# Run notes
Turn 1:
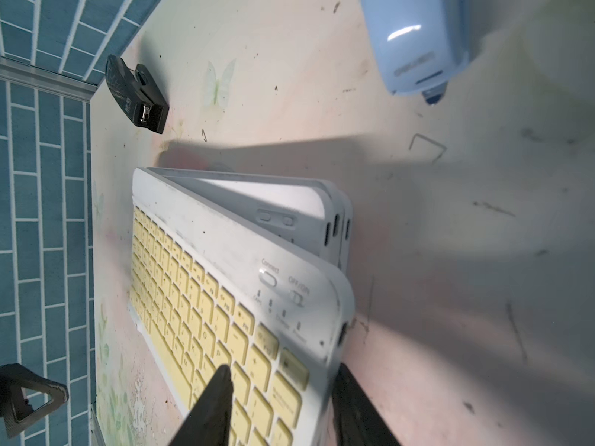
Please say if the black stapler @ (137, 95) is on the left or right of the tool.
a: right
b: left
b
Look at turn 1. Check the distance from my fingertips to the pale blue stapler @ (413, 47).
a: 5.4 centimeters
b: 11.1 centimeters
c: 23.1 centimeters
b
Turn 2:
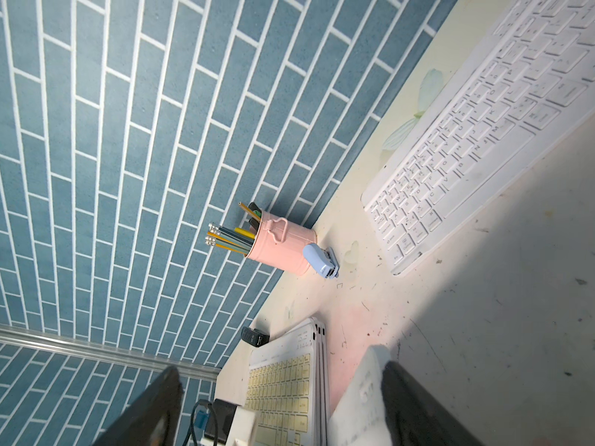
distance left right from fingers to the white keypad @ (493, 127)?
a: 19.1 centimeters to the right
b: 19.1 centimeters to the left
a
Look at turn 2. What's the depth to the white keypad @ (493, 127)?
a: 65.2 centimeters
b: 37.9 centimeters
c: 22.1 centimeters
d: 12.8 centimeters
c
